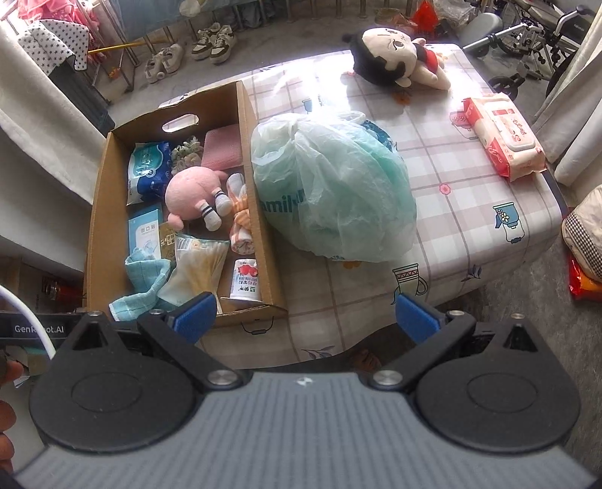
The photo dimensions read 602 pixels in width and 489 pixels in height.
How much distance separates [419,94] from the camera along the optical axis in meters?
0.525

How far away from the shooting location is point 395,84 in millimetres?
497

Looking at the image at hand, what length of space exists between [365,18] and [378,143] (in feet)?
5.057

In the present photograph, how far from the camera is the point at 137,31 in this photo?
1.130 m

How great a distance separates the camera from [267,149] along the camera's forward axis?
36.3 cm

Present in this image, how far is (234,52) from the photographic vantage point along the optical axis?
1.277m

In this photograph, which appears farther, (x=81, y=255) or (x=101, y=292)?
(x=81, y=255)

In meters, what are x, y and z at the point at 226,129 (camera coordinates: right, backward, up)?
(-0.152, -0.507, 0.196)

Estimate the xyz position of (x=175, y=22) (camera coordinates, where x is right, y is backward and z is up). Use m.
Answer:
(-0.744, -1.159, 1.200)

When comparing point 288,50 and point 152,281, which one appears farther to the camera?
point 288,50

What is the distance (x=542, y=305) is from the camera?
757 millimetres

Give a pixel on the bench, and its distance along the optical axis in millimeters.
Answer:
(470, 196), 446 millimeters

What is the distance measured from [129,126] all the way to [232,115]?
212 millimetres

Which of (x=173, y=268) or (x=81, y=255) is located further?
(x=81, y=255)

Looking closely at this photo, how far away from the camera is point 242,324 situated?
41.6 centimetres

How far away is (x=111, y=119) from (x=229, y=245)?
4.079 feet

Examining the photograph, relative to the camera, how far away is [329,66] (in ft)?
1.860

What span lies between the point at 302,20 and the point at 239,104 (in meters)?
1.390
